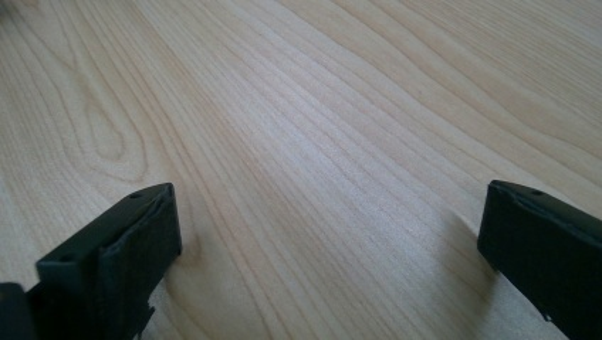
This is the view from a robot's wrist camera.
I want to know how far the point at (267, 258) is from the camera. (in m)
=> around 0.093m
Work out how far the point at (139, 16) is from the point at (340, 217). (in m)
=> around 0.132m
distance camera the point at (290, 159)
(in m)
=> around 0.109m
Tell me how far into the scene the point at (261, 145) sits, measured from the camera. (in m)
=> around 0.112m
how far apart the point at (290, 159) and the point at (558, 193)
(in m)
=> around 0.092m
